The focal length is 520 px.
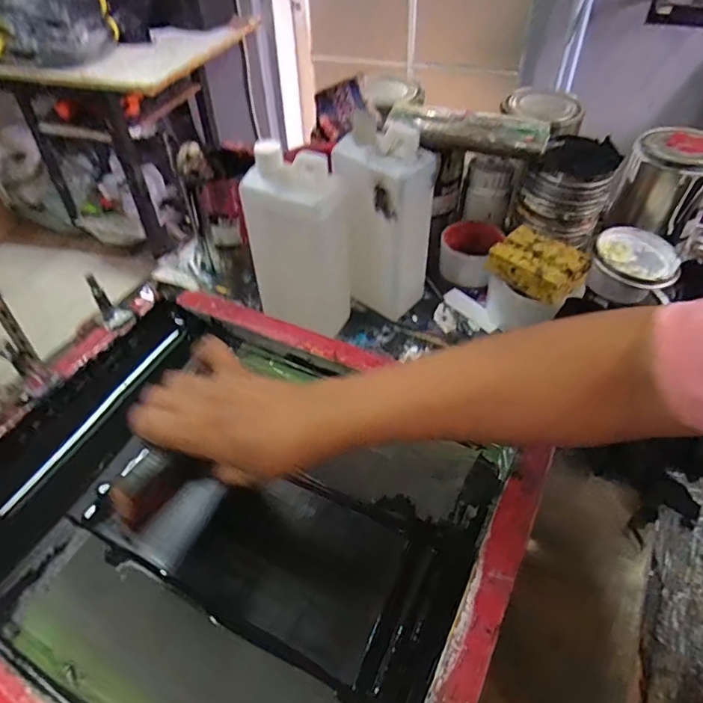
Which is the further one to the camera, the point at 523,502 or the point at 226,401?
the point at 523,502

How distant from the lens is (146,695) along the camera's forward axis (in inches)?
14.59

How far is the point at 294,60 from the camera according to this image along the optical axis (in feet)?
6.845

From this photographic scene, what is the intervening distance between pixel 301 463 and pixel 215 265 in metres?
0.436

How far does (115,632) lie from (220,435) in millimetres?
190

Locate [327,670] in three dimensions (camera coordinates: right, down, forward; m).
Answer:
(-0.017, 0.230, 0.371)

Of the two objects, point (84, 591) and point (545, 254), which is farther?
point (545, 254)

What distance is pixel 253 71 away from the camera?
6.869 feet

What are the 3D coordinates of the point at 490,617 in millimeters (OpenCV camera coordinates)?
(98, 187, 362)

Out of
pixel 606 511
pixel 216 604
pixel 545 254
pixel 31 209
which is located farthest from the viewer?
pixel 31 209

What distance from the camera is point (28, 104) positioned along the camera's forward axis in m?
1.644

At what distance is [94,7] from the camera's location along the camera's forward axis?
157.2 cm

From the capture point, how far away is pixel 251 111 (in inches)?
88.44

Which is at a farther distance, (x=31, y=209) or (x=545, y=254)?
(x=31, y=209)

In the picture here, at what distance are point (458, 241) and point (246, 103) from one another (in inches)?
74.51

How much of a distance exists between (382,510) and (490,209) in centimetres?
44.7

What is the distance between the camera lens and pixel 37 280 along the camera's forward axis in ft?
6.422

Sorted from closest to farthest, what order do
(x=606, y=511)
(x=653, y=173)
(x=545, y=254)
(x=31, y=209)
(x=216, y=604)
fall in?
(x=216, y=604), (x=606, y=511), (x=545, y=254), (x=653, y=173), (x=31, y=209)

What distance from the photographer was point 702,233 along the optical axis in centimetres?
76.2

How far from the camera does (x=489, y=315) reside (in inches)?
24.40

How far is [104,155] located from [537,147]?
1.801 m

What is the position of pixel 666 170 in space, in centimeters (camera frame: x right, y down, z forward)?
(38.5, -22.2, 63.0)

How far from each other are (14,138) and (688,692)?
2532 millimetres
